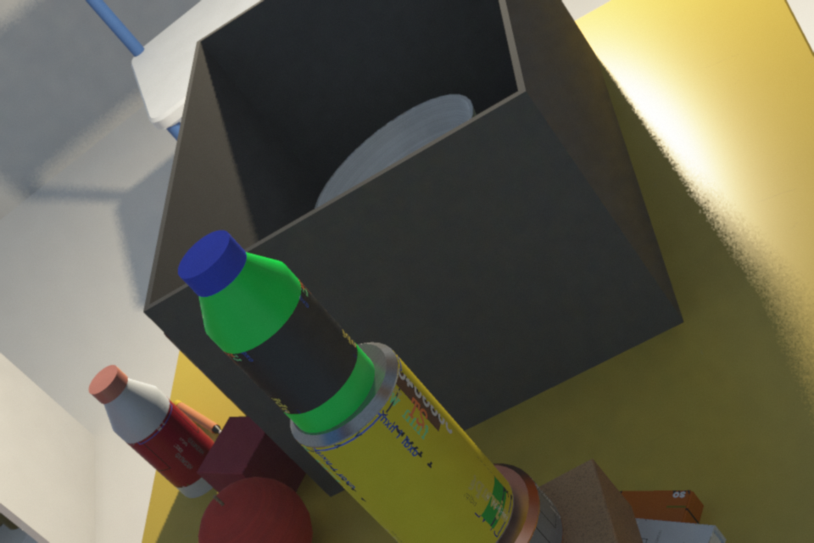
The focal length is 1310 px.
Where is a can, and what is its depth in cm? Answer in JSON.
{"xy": [412, 462], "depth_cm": 65.3}
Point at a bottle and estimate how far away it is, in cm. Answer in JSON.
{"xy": [277, 333], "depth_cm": 60.7}
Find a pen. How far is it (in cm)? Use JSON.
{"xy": [198, 417], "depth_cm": 117.3}
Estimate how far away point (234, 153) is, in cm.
114.7
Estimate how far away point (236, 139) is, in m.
1.168
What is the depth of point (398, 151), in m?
1.209
